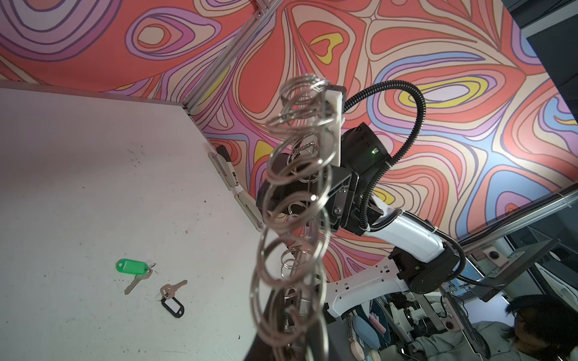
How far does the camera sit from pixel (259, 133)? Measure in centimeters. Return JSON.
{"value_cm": 80.3}

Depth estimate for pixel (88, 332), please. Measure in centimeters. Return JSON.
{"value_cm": 28.1}

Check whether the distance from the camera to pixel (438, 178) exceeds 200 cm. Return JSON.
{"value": false}

